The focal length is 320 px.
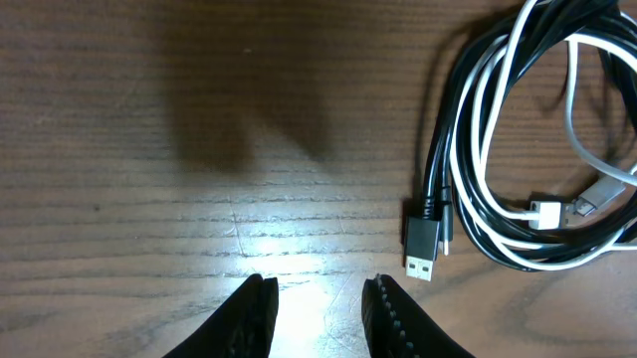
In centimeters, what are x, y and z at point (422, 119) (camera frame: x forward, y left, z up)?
(13.7, -4.3, 2.5)

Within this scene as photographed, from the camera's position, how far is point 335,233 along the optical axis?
5.67 inches

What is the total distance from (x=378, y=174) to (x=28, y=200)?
0.436 ft

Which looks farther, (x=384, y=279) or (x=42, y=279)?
(x=42, y=279)

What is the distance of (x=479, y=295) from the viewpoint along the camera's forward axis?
0.565ft

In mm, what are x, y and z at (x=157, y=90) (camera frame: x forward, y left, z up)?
(114, 58, 31)

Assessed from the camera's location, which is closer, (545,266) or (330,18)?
(330,18)

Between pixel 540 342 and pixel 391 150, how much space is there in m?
0.161

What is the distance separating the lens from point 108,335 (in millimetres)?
135

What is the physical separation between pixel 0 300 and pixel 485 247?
20.3cm

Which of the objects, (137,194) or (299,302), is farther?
(299,302)

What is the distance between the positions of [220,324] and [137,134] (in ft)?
0.272

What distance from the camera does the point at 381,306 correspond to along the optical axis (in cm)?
8.1

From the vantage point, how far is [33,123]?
109 mm

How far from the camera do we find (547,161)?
0.157m

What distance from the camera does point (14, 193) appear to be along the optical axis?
0.372 ft

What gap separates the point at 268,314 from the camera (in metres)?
0.093
